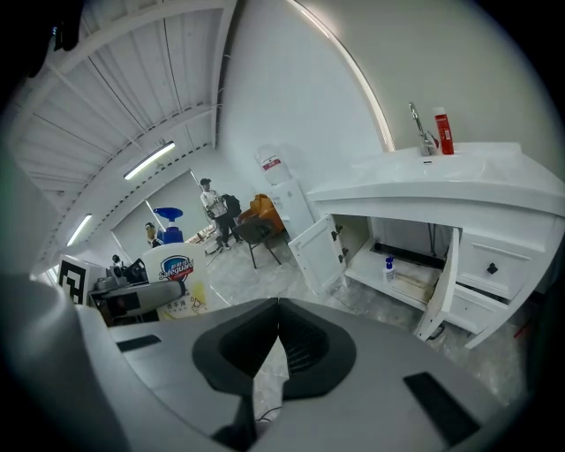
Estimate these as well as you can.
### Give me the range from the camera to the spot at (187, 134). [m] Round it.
About 2.26 metres

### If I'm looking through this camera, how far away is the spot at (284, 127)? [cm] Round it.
About 116 centimetres

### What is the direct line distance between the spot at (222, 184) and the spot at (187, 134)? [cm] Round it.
About 161 centimetres

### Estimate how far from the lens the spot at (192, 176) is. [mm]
About 3242 millimetres

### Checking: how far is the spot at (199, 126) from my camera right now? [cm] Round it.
About 226 centimetres

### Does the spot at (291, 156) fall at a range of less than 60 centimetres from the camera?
Nope

